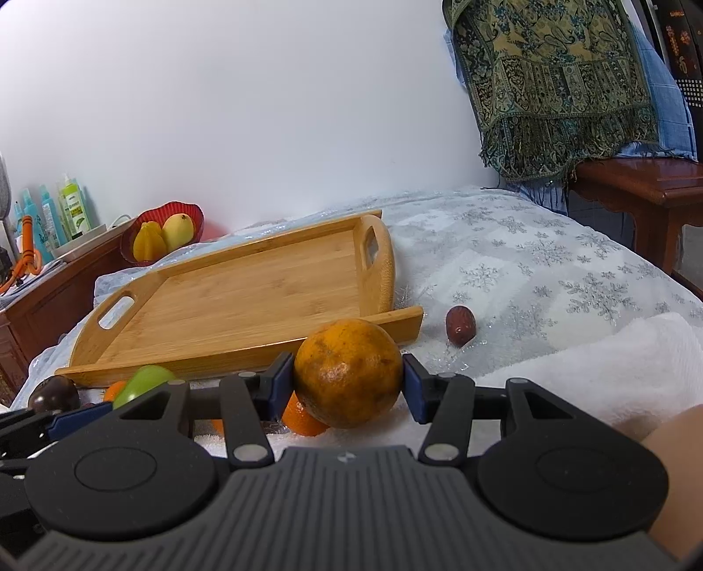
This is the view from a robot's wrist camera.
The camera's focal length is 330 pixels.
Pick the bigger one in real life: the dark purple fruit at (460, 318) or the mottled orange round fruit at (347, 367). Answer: the mottled orange round fruit
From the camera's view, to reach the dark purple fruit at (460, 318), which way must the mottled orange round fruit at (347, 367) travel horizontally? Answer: right
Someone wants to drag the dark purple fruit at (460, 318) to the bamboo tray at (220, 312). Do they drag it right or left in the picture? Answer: left
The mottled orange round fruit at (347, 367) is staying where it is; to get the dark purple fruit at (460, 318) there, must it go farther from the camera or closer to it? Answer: closer
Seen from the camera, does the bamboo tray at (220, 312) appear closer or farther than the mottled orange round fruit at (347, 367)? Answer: farther
